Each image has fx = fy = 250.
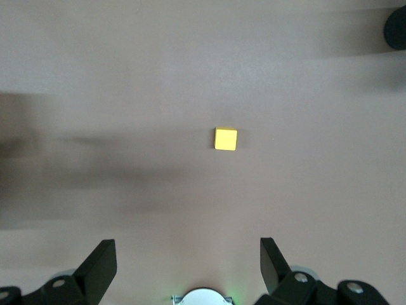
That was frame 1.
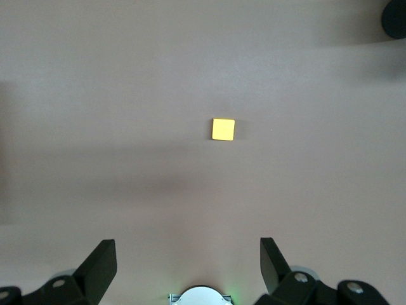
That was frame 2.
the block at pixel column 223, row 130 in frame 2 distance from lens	59 centimetres
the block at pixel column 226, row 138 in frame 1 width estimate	5 centimetres
